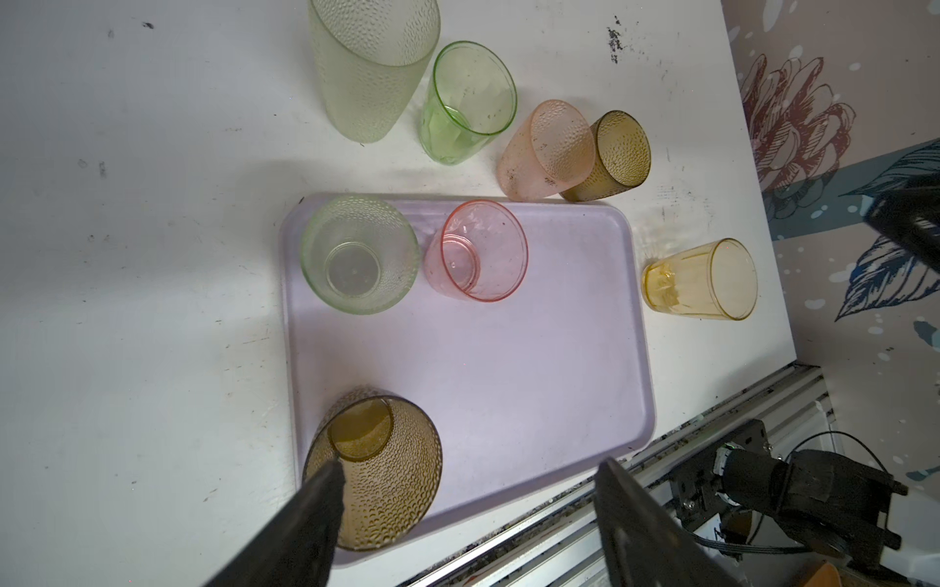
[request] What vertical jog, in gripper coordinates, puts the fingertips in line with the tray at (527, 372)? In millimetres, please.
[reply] Down 140 millimeters.
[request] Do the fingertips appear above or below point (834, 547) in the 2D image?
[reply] Above.
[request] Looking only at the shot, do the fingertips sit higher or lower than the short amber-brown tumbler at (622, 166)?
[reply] Lower.
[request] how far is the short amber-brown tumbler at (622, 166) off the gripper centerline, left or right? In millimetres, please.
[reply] Right 154 millimeters.
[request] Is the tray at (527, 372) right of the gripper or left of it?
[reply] Right.
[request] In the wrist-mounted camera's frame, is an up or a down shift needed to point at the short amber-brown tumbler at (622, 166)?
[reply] Up.
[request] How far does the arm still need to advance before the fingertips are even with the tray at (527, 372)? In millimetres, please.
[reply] Roughly 207 millimeters.
